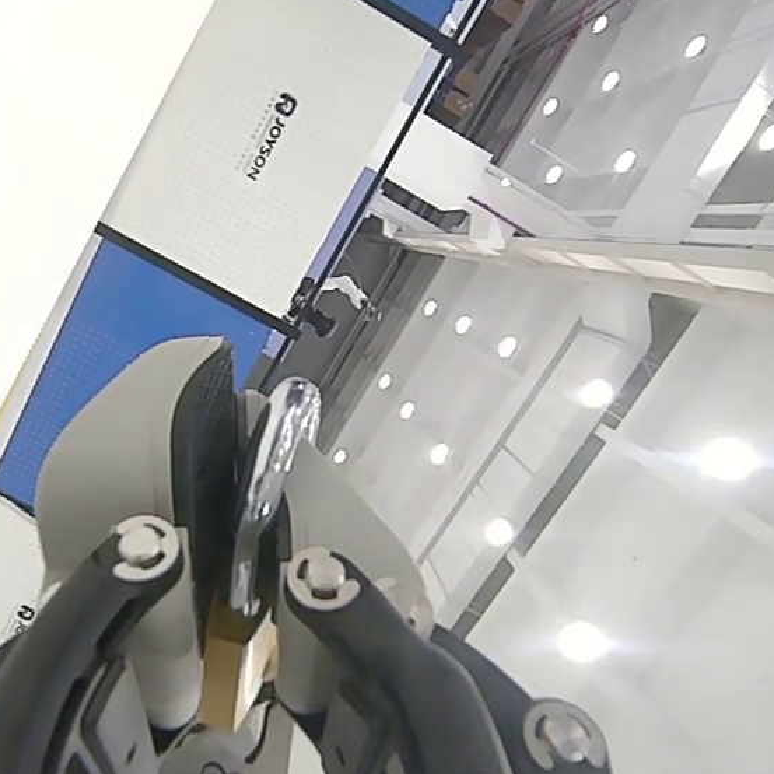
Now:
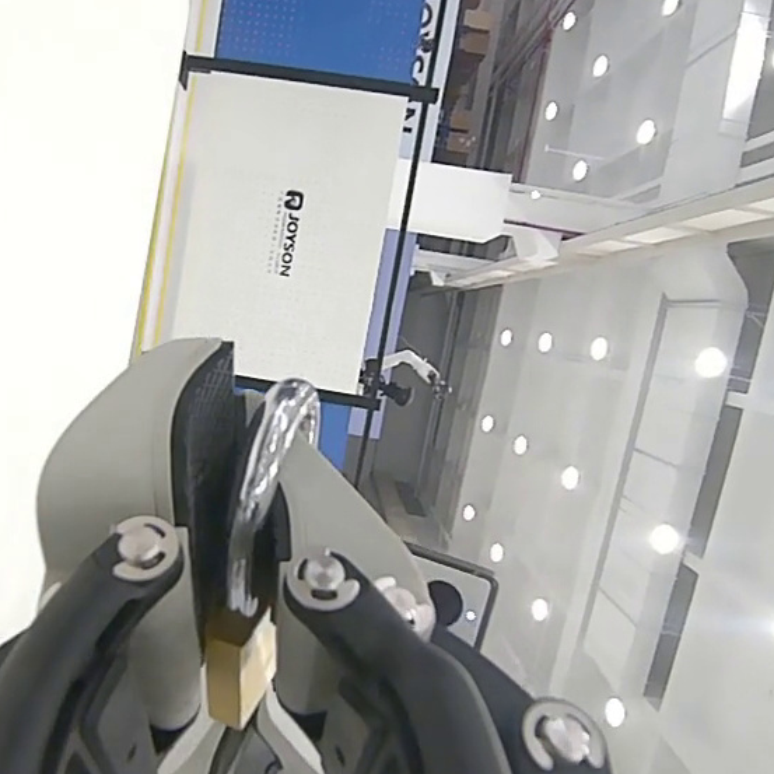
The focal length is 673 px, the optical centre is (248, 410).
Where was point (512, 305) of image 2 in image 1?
[447, 280]
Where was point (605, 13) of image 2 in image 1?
[635, 30]
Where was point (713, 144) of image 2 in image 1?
[677, 196]
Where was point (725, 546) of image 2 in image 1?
[545, 553]
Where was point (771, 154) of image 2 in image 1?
[722, 225]
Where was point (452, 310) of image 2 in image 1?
[392, 264]
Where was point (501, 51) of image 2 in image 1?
[528, 27]
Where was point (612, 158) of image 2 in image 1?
[586, 174]
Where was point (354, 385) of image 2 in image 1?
[284, 308]
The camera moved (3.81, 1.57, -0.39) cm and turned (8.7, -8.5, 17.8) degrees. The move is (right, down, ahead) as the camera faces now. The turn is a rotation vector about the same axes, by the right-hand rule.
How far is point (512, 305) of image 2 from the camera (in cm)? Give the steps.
In image 1: (447, 280)
Lens distortion: small
Corrected for the turn = (447, 280) rotated by (-8.7, 8.5, -17.8) degrees = (517, 307)
Disparity in x = 517 - 512 = 5 px, too small to triangulate
Estimated depth ~ 723.0 cm
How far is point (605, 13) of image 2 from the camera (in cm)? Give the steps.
In image 1: (635, 30)
Lens distortion: too large to triangulate
Estimated depth ~ 584.8 cm
